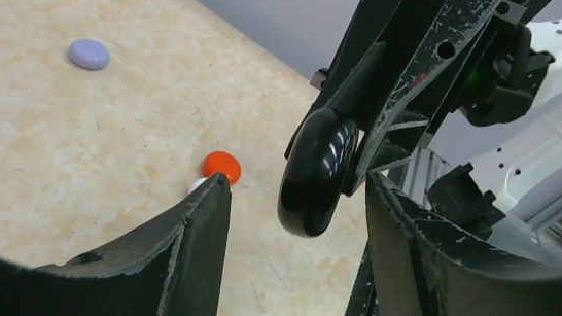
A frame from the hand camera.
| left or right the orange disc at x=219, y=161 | left |
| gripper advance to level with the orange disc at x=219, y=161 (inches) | 8.3 |
